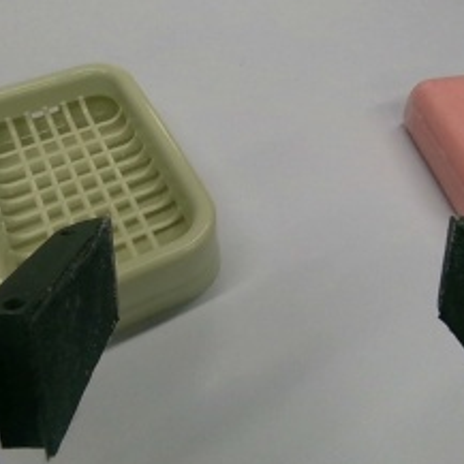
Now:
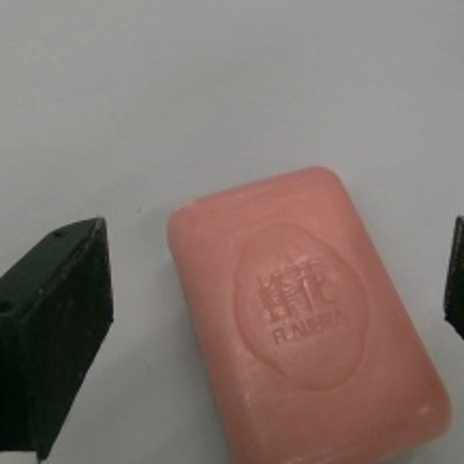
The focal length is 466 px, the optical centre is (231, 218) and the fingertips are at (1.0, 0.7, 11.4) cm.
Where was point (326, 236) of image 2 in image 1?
out of view
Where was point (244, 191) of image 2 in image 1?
[459, 79]
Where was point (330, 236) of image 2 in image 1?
out of view
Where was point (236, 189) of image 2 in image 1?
[453, 78]
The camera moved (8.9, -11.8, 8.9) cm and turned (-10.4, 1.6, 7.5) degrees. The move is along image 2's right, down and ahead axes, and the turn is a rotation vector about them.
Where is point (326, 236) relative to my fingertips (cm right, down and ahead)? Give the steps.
Match in image 1: out of view, so can't triangulate
Estimated depth: about 12.4 cm
Right of the camera = (x - centre x) * depth / focal length = (326 - 231) * 12.4 / 466 = 2.5 cm
Down from the camera = (y - centre y) * depth / focal length = (236 - 218) * 12.4 / 466 = 0.5 cm
Offset = (right, down, depth) - fingertips = (2.5, 0.5, 12.4) - (1.0, 0.7, 11.4) = (1.5, -0.2, 1.0) cm
Is that point where the fingertips would close? maybe
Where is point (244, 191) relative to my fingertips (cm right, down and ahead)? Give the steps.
Match in image 1: (459, 79)
Lens distortion: small
With the camera's turn undone = (459, 79) rotated by (10.4, -1.6, -7.5) degrees = (434, -48)
Shift in y = -48 - 191 = -239 px
Pixels from centre = -48 - 218 = -266 px
Depth = (focal length * move down - pixels from centre * move ahead) / shift = (466 * (-11.8) - (-266) * 8.9) / (-239) = (-5498.8 - (-2367.4)) / (-239) = -3131.4 / (-239) = 13.1 cm
Right of the camera = (x - centre x) * depth / focal length = (244 - 231) * 13.1 / 466 = 0.4 cm
Down from the camera = (y - centre y) * depth / focal length = (191 - 218) * 13.1 / 466 = -0.8 cm
Offset = (right, down, depth) - fingertips = (0.4, -0.8, 13.1) - (1.0, 0.7, 11.4) = (-0.6, -1.5, 1.7) cm
Is that point where the fingertips would close? no
